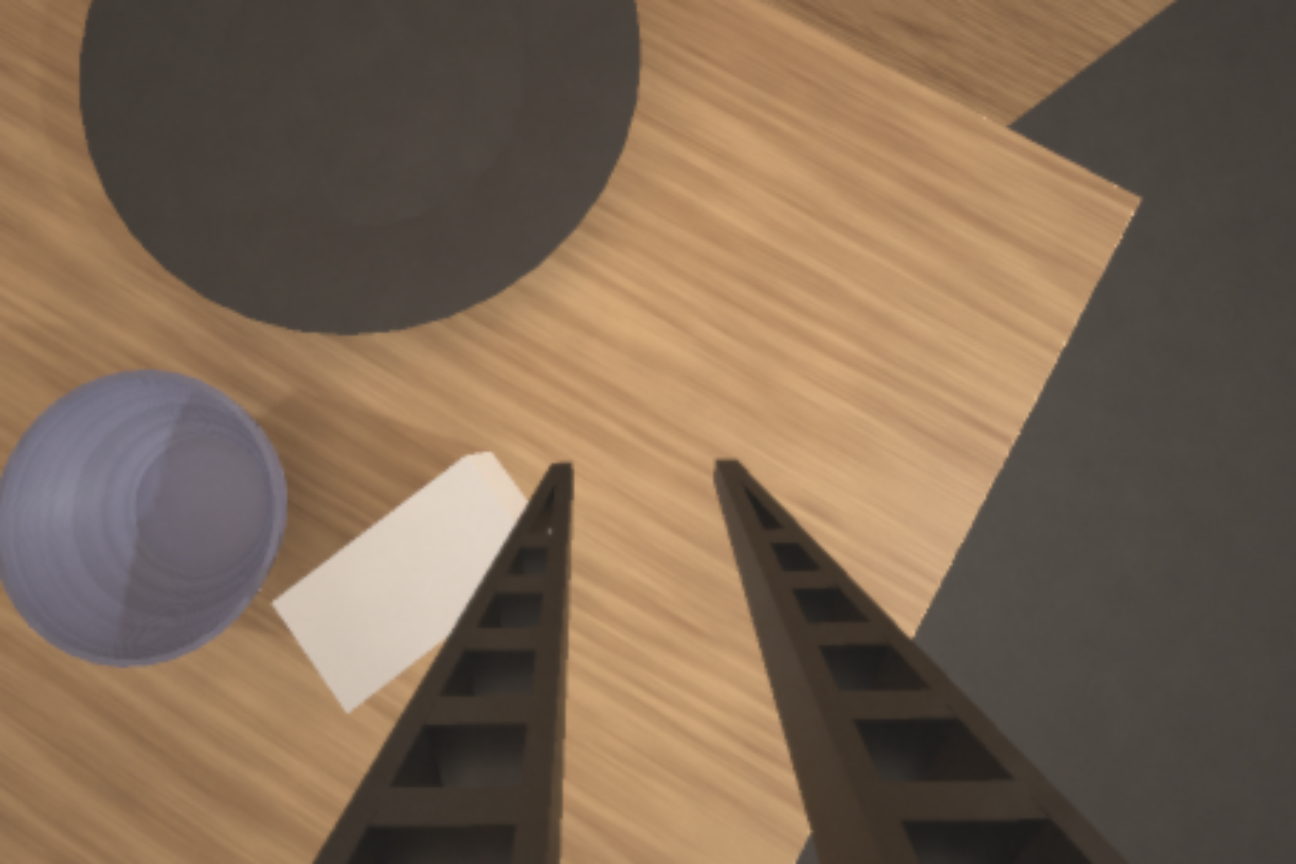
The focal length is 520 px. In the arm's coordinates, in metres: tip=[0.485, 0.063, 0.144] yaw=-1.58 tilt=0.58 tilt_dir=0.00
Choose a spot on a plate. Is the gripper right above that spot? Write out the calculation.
Plate: at (359, 78)
Going straight down, the gripper lands at: (620, 450)
Offset right in the picture ≈ -0.126 m
Offset up in the picture ≈ 0.186 m
Picture right, in the arm's axes = (cos(yaw), sin(yaw)) = (cos(-1.58), sin(-1.58)) = (-0.009, -1.000)
Picture up, in the arm's axes = (-sin(yaw), cos(yaw)) = (1.000, -0.009)
Move = offset right · picture right + offset up · picture up = -0.126 · (-0.009, -1.000) + 0.186 · (1.000, -0.009) = (0.187, 0.124) m
Target = tip + move = (0.485, 0.063) + (0.187, 0.124) = (0.672, 0.187) m
Distance to move = √(0.187² + 0.124²) = 0.224 m
Lined up (within 0.02 m)? 0.224 ≥ 0.02, so no
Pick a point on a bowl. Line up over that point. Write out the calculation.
Bowl: at (137, 518)
Going straight down, the gripper lands at: (620, 450)
Offset right in the picture ≈ -0.224 m
Offset up in the picture ≈ -0.027 m
Picture right, in the arm's axes = (cos(yaw), sin(yaw)) = (cos(-1.58), sin(-1.58)) = (-0.009, -1.000)
Picture up, in the arm's axes = (-sin(yaw), cos(yaw)) = (1.000, -0.009)
Move = offset right · picture right + offset up · picture up = -0.224 · (-0.009, -1.000) + (-0.027) · (1.000, -0.009) = (-0.025, 0.224) m
Target = tip + move = (0.485, 0.063) + (-0.025, 0.224) = (0.460, 0.287) m
Distance to move = √((-0.025)² + 0.224²) = 0.225 m
Lined up before the move (within 0.02 m)? 0.225 ≥ 0.02, so no
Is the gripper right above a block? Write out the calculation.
Block: at (402, 578)
Going straight down, the gripper lands at: (620, 450)
Offset right in the picture ≈ -0.085 m
Offset up in the picture ≈ -0.045 m
Picture right, in the arm's axes = (cos(yaw), sin(yaw)) = (cos(-1.58), sin(-1.58)) = (-0.009, -1.000)
Picture up, in the arm's axes = (-sin(yaw), cos(yaw)) = (1.000, -0.009)
Move = offset right · picture right + offset up · picture up = -0.085 · (-0.009, -1.000) + (-0.045) · (1.000, -0.009) = (-0.044, 0.085) m
Target = tip + move = (0.485, 0.063) + (-0.044, 0.085) = (0.441, 0.148) m
Distance to move = √((-0.044)² + 0.085²) = 0.096 m
Lined up (within 0.02 m)? 0.096 ≥ 0.02, so no
